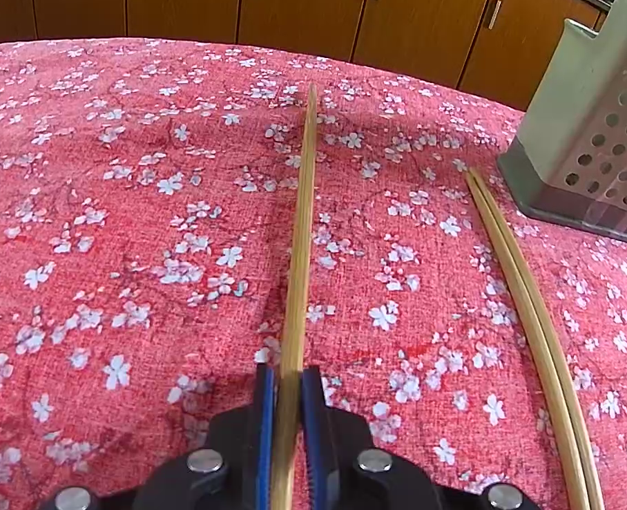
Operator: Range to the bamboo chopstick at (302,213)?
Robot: That's 6.6in.
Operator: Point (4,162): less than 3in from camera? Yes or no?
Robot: No
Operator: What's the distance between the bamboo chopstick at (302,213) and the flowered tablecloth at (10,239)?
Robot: 4.7in
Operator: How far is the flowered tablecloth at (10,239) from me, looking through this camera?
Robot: About 5.3in from the camera.
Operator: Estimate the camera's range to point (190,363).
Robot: Depth: 4.7in.
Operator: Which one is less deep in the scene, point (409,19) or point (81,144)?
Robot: Point (81,144), I think.
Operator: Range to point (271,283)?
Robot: I'd estimate 5.8in.
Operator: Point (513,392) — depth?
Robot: The camera is 5.4in from point (513,392).
